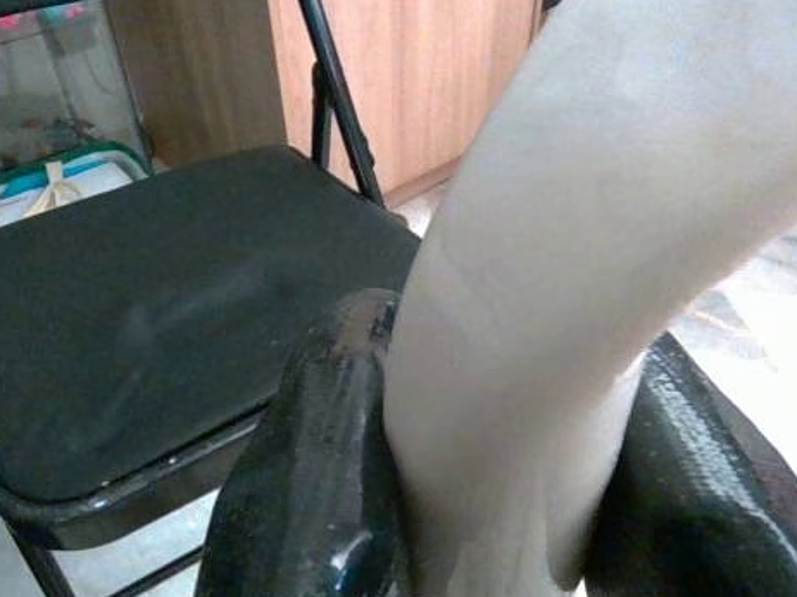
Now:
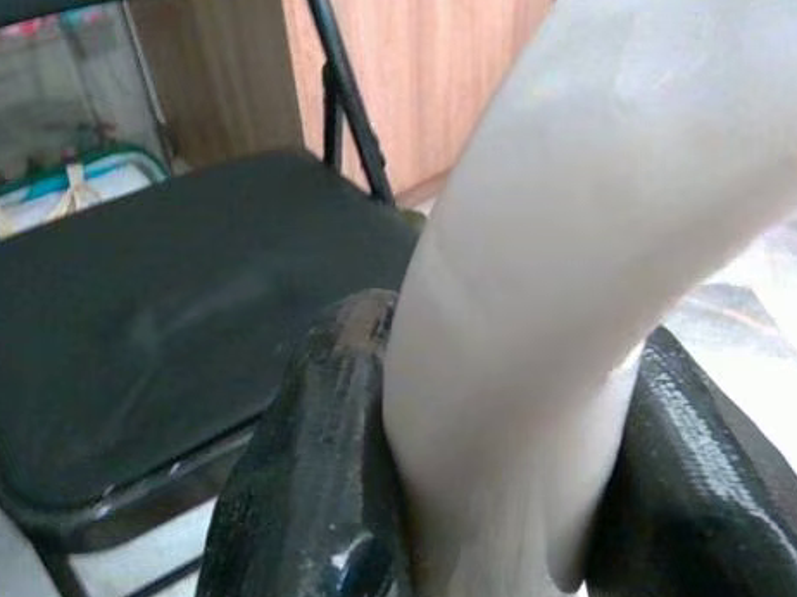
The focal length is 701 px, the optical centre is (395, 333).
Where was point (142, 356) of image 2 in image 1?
[134, 351]
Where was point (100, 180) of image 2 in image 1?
[80, 177]
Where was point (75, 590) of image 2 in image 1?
[60, 590]
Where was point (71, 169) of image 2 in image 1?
[50, 167]
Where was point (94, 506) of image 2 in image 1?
[88, 500]
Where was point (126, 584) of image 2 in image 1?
[107, 585]
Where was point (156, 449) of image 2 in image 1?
[151, 443]
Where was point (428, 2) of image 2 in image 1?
[411, 6]
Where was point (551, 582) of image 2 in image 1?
on the gripper
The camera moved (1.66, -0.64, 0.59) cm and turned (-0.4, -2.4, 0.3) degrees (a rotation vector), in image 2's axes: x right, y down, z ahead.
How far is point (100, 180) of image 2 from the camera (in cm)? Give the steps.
Same point in image 1: (80, 177)
Lens distortion: small
With the camera's turn undone = (80, 177) rotated by (0.4, 2.4, -0.3) degrees = (113, 176)
Disparity in x = 113 - 100 = 13 px
Pixels from centre = 113 - 395 = -282 px
Depth = (focal length * move right - pixels from centre * move ahead) / disparity = (701 * 1.66 - (-282) * 0.59) / 13 = (1163.66 - (-166.38)) / 13 = 1330.04 / 13 = 102.3 cm
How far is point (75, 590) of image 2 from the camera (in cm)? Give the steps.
Same point in image 1: (60, 590)
Lens distortion: small
With the camera's turn undone = (60, 590) rotated by (0.4, 2.4, -0.3) degrees = (97, 581)
Disparity in x = 97 - 75 = 22 px
Pixels from centre = 97 - 395 = -298 px
Depth = (focal length * move right - pixels from centre * move ahead) / disparity = (701 * 1.66 - (-298) * 0.59) / 22 = (1163.66 - (-175.82)) / 22 = 1339.48 / 22 = 60.9 cm
